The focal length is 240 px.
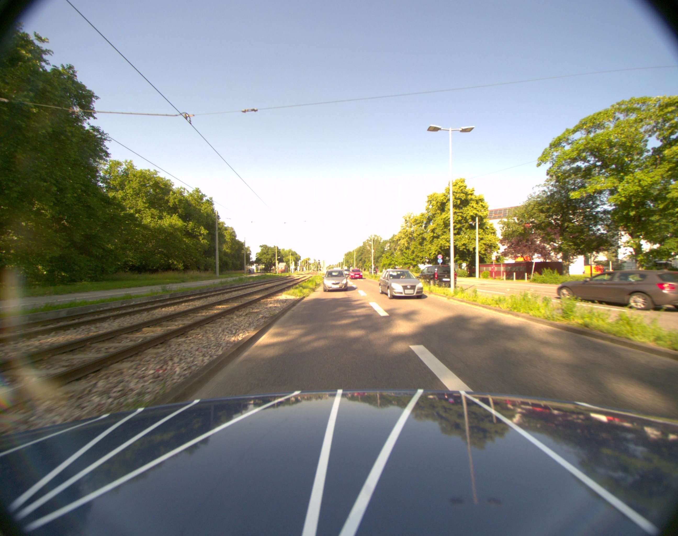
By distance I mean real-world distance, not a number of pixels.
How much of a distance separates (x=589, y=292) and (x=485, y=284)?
51.4 ft

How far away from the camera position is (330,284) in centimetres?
1607

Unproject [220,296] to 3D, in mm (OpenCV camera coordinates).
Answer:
(-6975, 1484, 13865)

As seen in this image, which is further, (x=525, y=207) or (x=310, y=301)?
(x=525, y=207)

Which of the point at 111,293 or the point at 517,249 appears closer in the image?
the point at 111,293

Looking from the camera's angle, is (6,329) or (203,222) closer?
(6,329)

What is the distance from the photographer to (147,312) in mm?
8386

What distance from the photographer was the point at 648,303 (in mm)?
8114

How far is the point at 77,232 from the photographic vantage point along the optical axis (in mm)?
20114

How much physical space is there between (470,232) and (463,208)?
13.3 ft

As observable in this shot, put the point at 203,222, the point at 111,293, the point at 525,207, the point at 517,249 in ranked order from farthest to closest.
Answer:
the point at 203,222
the point at 517,249
the point at 525,207
the point at 111,293

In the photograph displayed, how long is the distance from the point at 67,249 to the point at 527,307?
30561mm

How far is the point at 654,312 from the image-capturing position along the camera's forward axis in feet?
29.4

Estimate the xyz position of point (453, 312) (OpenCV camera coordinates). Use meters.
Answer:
(4.11, 1.52, 8.65)

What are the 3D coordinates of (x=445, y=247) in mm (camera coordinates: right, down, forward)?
(17365, -3785, 39411)

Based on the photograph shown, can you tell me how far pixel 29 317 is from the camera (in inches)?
280

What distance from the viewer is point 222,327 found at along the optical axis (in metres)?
6.61

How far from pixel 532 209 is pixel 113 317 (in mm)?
30556

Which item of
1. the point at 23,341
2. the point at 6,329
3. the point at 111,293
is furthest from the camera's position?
the point at 111,293

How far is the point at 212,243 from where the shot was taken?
57903 millimetres

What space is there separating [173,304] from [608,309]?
18.8m

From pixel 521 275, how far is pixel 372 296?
26163 mm

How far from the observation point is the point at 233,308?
10109 mm
